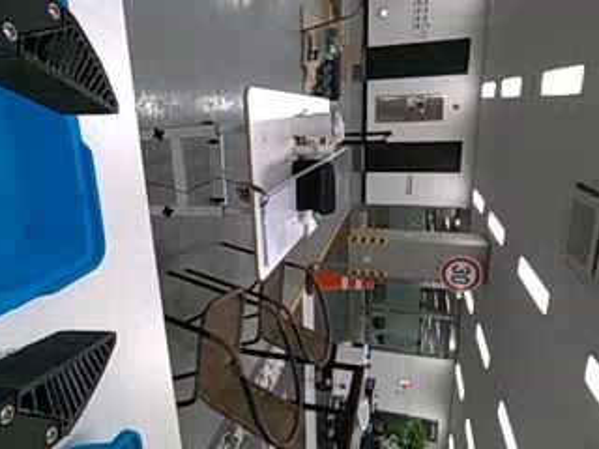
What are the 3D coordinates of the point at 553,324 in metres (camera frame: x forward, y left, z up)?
(4.630, -2.731, -1.088)

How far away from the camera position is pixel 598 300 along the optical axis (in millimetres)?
3697

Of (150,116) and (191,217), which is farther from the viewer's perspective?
(191,217)

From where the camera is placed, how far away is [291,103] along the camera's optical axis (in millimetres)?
1545

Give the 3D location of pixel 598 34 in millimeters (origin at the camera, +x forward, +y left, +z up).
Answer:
(3924, -2704, 1737)

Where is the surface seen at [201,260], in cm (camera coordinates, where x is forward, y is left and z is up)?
(239.7, 59.5, -22.0)

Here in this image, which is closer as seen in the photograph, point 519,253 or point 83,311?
point 83,311

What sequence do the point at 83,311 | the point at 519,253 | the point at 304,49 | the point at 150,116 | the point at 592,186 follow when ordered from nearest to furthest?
the point at 83,311 → the point at 150,116 → the point at 592,186 → the point at 304,49 → the point at 519,253

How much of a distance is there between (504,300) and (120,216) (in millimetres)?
6988

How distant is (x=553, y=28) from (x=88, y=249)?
19.852 feet

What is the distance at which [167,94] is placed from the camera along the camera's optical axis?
2006mm

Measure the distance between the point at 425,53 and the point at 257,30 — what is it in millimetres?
6126

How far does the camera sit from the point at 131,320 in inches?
22.57

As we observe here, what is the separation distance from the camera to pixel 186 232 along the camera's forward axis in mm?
2208

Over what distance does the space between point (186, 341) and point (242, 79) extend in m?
1.849

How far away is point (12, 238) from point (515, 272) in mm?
6628

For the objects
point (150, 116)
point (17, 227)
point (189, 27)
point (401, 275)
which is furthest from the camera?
point (401, 275)

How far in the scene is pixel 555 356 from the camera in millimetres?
4520

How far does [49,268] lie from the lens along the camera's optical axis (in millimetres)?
353

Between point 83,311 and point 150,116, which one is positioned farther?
point 150,116

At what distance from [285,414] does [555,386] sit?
3990mm

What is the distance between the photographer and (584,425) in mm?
3872

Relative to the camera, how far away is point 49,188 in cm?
37.5
